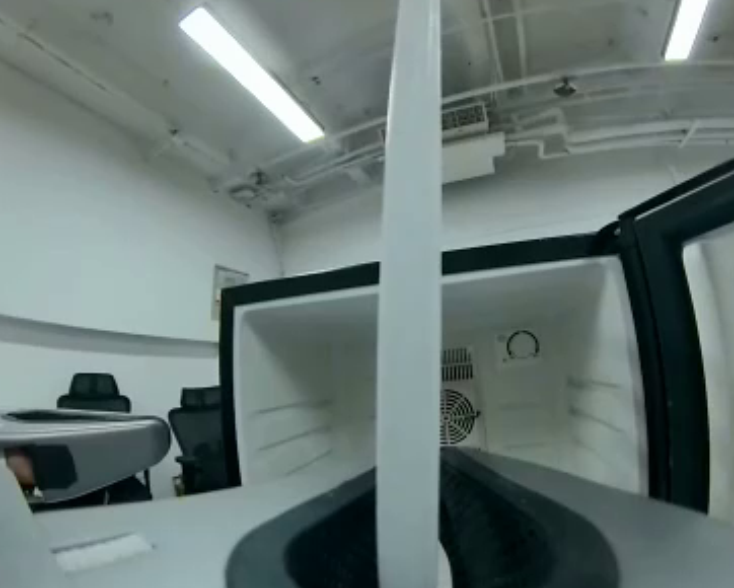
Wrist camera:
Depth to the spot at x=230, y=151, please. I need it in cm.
approx. 273 centimeters
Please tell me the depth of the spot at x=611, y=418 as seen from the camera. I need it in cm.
approx. 21 centimeters
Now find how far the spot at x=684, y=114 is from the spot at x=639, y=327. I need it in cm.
approx. 321 centimeters
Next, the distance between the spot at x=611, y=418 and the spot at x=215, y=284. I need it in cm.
approx. 318 centimeters
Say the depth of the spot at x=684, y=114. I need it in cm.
approx. 152 centimeters
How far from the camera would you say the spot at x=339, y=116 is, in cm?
approx. 262 centimeters
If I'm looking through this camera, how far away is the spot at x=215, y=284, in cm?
approx. 291 centimeters
